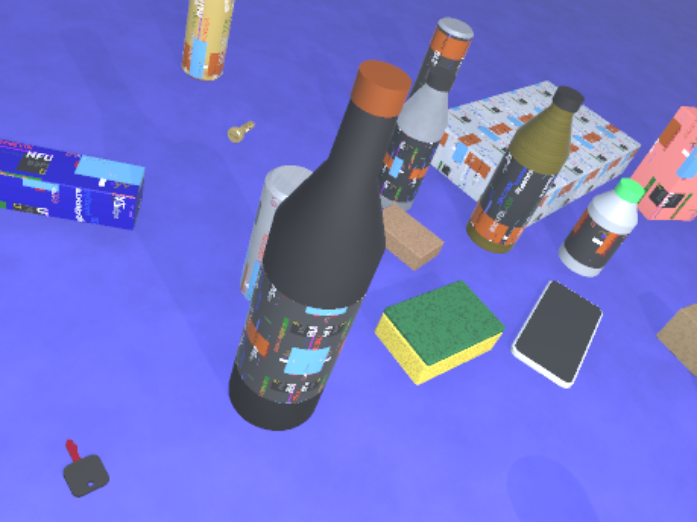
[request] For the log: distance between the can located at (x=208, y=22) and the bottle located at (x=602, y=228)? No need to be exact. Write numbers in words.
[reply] Five hundred thirty-four millimetres.
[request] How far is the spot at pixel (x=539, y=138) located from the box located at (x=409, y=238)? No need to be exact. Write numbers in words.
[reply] One hundred seventy-four millimetres.
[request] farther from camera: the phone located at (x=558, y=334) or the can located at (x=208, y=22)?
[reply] The can.
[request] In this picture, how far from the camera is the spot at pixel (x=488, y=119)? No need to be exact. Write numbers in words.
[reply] Eight hundred eighty-eight millimetres.
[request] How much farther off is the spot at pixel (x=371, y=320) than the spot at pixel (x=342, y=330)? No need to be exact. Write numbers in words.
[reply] One hundred eighty-five millimetres.
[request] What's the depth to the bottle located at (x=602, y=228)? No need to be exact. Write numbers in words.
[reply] Seven hundred forty-three millimetres.
